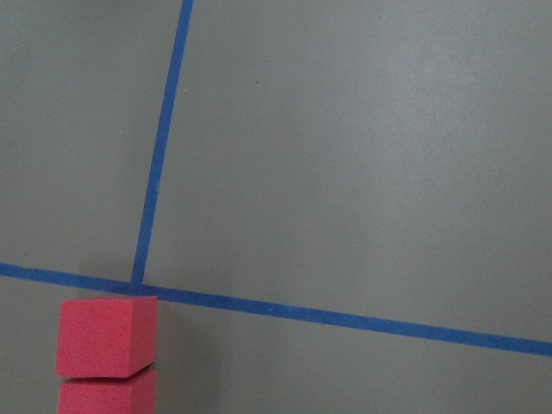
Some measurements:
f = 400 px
- the spot at pixel column 426, row 266 distance to camera: 308mm.
- spatial distance the spot at pixel column 145, row 40 to the spot at pixel column 203, row 72: 64mm.
- the spot at pixel column 450, row 144 depth (from camera): 323mm.
- the spot at pixel column 145, row 40 camera distance: 356mm.
- the spot at pixel column 509, row 248 observed depth: 307mm.
